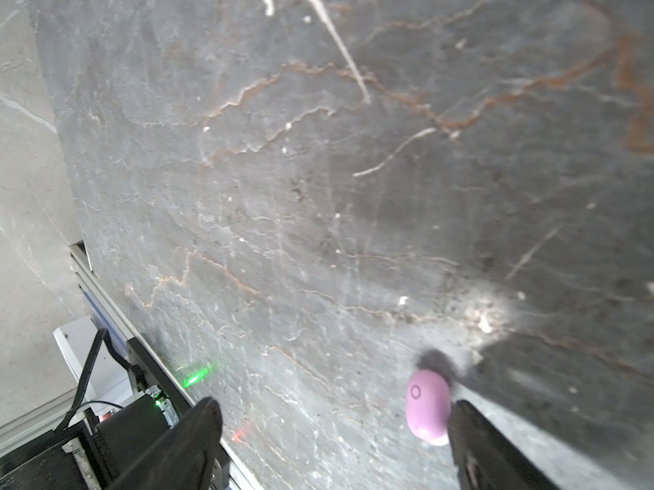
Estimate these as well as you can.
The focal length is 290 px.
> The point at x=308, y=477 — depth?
Roughly 7.5 inches from the viewpoint.
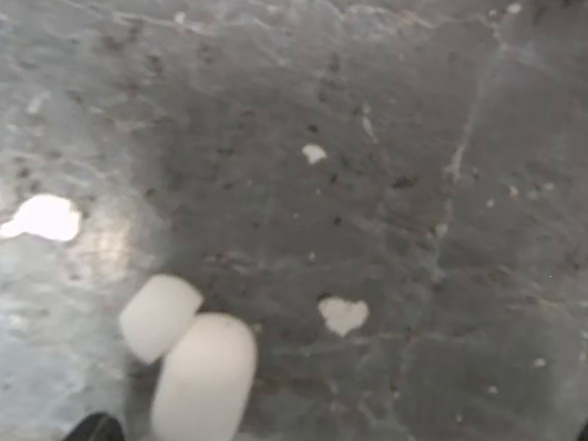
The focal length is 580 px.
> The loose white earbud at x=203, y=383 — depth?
Roughly 3.9 inches from the viewpoint.
